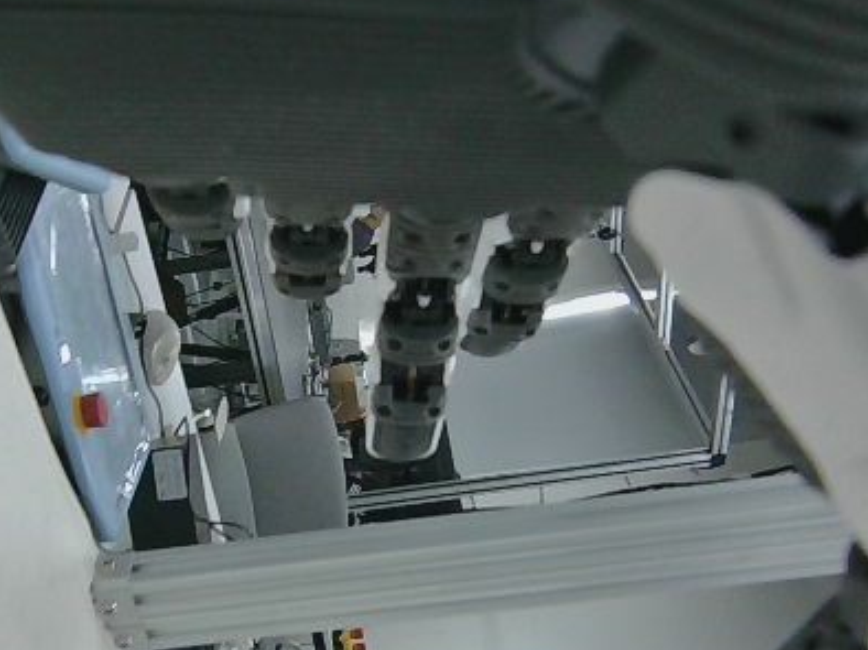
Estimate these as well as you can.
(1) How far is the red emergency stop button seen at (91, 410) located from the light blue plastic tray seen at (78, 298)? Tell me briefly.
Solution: It's about 0.106 m.
